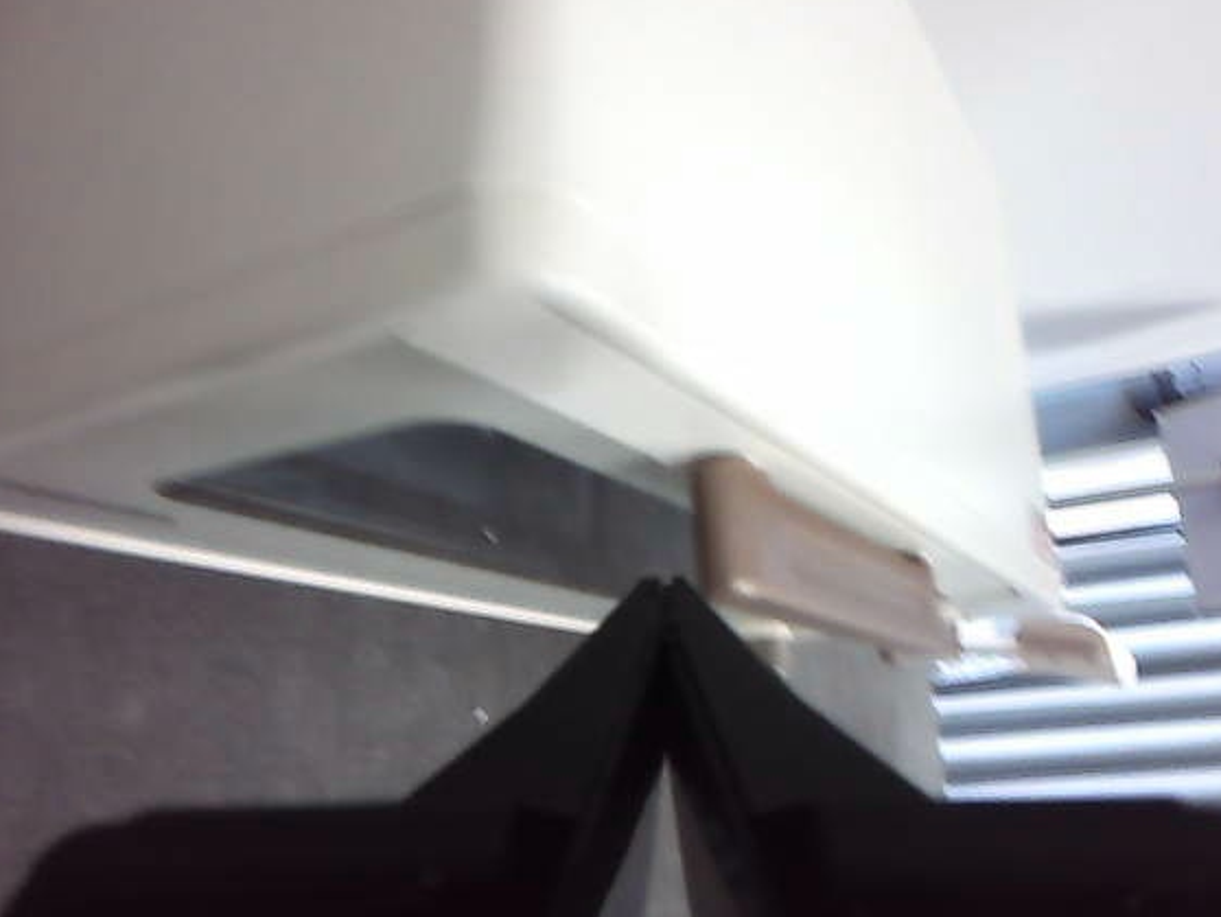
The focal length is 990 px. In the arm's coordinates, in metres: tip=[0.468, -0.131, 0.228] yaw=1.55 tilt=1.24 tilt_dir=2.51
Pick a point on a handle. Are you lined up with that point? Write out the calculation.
Handle: pixel (810, 565)
Going straight down, the gripper lands at: (612, 659)
Gap right in the image ≈ 0.081 m
Gap up in the image ≈ 0.041 m
Image right, in the arm's axes = (cos(yaw), sin(yaw)) = (cos(1.55), sin(1.55)) = (0.021, 1.000)
Image up, in the arm's axes = (-sin(yaw), cos(yaw)) = (-1.000, 0.021)
Move = gap right · image right + gap up · image up = 0.081 · (0.021, 1.000) + 0.041 · (-1.000, 0.021) = (-0.039, 0.082) m
Goal = tip + move = (0.468, -0.131) + (-0.039, 0.082) = (0.429, -0.049) m
Distance to move = √((-0.039)² + 0.082²) = 0.091 m
Lined up (within 0.02 m)? 0.091 ≥ 0.02, so no
